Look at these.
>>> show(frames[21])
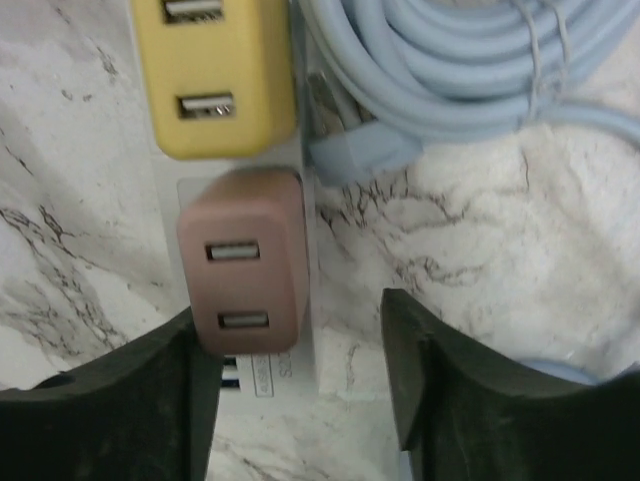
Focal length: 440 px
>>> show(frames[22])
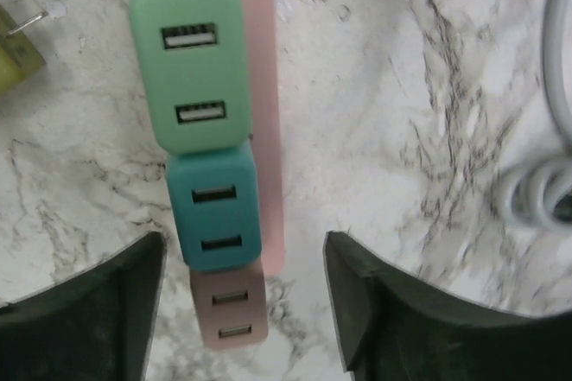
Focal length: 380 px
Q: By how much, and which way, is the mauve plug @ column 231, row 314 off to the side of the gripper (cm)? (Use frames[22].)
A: 0.5 centimeters left, more or less.
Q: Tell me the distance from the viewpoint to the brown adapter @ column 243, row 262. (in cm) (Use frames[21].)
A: About 10.0 centimeters from the camera.
